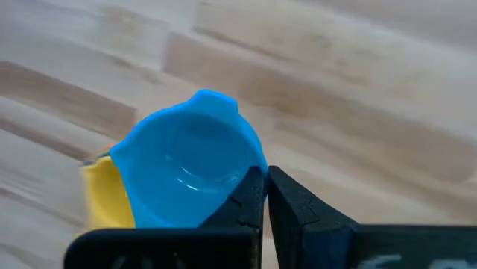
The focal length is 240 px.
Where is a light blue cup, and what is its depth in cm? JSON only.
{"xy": [186, 154], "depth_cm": 13.3}
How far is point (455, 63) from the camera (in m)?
0.18
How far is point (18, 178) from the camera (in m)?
0.31
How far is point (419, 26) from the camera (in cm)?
18.0
